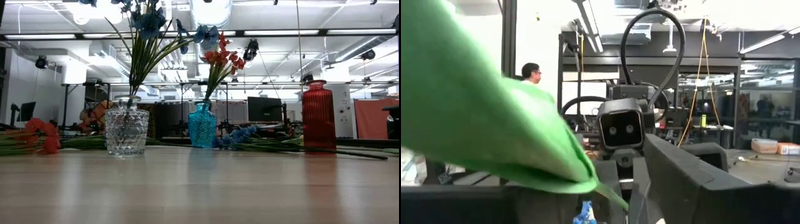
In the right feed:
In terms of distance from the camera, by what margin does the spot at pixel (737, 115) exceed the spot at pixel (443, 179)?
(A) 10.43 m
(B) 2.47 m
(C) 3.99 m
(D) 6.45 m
C
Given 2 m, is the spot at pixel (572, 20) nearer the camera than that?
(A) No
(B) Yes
A
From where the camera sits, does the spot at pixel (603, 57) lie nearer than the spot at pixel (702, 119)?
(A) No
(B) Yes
A
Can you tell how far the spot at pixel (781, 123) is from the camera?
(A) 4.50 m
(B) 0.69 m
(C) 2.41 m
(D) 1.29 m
A
